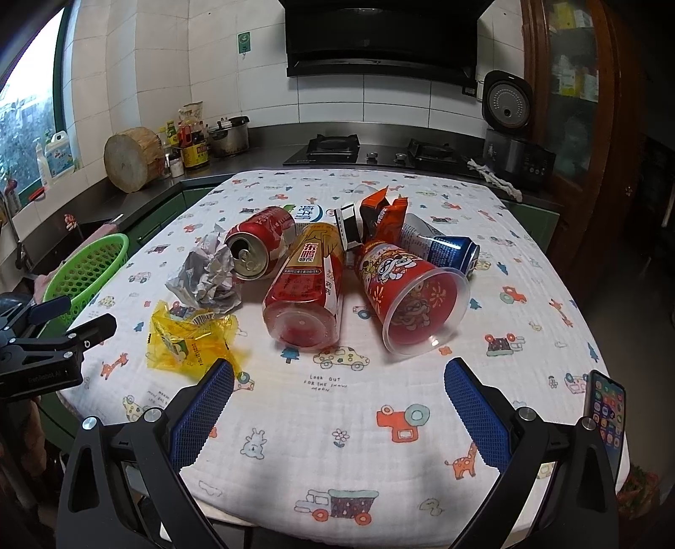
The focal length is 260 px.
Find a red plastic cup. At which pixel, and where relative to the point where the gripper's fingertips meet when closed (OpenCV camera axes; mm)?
(416, 300), offset (80, -23, 127)

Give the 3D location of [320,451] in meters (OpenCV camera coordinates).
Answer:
(-0.012, 0.124, 0.169)

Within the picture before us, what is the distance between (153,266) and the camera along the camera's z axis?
14.33 inches

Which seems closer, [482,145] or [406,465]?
[406,465]

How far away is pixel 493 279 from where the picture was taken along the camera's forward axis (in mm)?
317

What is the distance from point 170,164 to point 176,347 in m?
1.085

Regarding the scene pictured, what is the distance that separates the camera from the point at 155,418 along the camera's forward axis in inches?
2.37

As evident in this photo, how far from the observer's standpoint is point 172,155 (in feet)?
2.819

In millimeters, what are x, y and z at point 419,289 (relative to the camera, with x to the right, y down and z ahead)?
(81, 2, 247)

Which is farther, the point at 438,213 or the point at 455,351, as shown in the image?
the point at 438,213

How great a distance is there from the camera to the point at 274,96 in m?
1.043

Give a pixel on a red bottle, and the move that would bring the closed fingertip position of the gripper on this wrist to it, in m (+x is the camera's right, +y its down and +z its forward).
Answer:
(307, 292), offset (-0.024, -0.033, 0.079)

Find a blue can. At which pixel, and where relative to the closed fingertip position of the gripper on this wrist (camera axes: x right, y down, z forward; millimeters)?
[451, 251], offset (130, -78, 146)

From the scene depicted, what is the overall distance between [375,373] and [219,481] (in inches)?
6.46

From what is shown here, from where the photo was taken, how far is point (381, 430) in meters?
0.181

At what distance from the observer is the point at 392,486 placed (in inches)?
5.67

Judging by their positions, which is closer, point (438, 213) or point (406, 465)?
point (406, 465)

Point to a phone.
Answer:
(606, 416)

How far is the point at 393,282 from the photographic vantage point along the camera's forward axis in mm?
211

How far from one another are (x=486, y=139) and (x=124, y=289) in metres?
1.277

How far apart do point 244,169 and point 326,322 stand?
0.868 m
